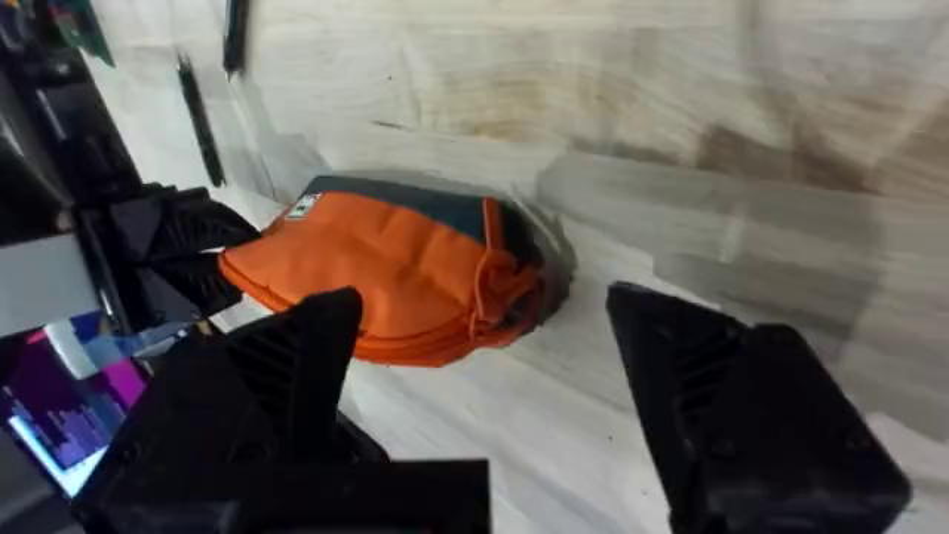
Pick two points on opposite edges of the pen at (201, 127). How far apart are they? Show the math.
Real span ≈ 13.4 cm
Endpoints: (180, 55), (219, 186)
Apparent span = √((219 − 180)² + (186 − 55)²) = 137 px
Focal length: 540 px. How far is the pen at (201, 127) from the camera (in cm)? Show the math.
Distance from the camera = focal length × real span / apparent span = 540 × 13.4 / 137 = 52.8 cm
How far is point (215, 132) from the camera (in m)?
0.53
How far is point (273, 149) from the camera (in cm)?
44.4
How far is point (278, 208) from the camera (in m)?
0.50
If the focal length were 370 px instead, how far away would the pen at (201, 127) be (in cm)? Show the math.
Distance from the camera = focal length × real span / apparent span = 370 × 13.4 / 137 = 36.2 cm
